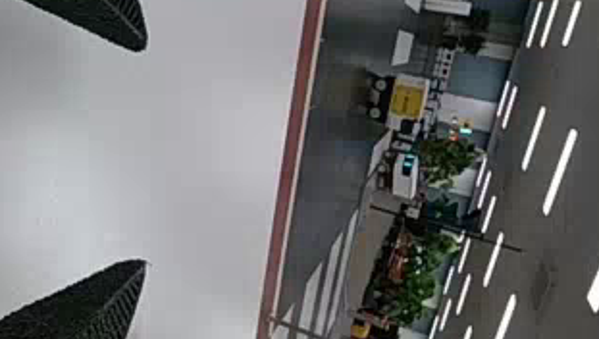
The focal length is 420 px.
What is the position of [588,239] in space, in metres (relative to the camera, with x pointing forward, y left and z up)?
(4.305, -3.054, -0.743)

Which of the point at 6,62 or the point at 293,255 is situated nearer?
the point at 6,62

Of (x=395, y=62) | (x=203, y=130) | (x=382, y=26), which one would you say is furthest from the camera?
(x=395, y=62)

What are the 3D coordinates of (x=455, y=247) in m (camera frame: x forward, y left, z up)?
(11.491, -4.332, -2.158)

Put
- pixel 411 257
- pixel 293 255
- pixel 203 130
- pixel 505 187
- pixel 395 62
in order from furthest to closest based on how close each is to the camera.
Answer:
pixel 411 257, pixel 505 187, pixel 395 62, pixel 293 255, pixel 203 130

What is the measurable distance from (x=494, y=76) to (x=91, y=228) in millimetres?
14524

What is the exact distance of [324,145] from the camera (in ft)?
13.20

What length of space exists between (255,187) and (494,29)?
14232 millimetres

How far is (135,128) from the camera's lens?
31.4cm

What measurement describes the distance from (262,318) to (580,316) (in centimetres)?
310.3

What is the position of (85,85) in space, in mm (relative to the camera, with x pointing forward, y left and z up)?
(265, 135, 53)

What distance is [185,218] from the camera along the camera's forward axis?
40.6cm

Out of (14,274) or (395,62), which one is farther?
(395,62)

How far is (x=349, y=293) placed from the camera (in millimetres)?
8196

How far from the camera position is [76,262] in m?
0.30

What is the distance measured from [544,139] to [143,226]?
27.079 feet

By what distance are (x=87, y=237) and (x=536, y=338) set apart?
5.92 m

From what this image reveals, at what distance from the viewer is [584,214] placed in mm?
4593

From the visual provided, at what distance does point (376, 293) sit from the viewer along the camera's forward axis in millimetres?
10956

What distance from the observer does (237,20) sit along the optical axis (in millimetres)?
396

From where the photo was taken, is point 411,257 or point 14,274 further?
point 411,257

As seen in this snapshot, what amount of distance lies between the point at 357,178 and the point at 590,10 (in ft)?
15.17

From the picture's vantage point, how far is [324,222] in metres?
4.84
